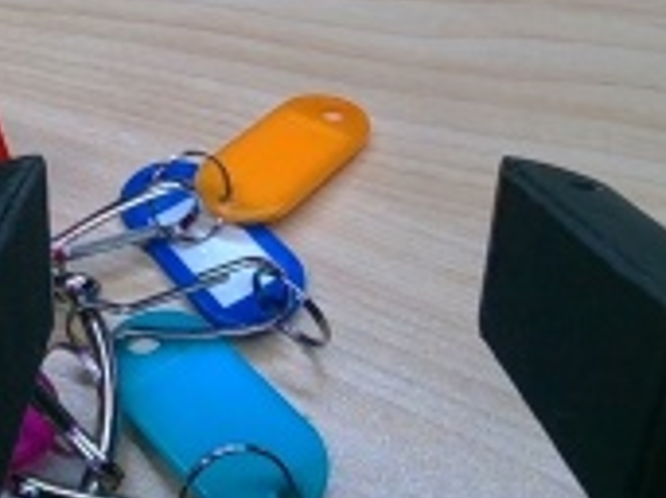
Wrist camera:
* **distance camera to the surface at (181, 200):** 0.166 m
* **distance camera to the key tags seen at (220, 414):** 0.137 m
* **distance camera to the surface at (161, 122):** 0.190 m
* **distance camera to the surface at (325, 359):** 0.155 m
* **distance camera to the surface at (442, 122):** 0.197 m
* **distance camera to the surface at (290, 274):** 0.160 m
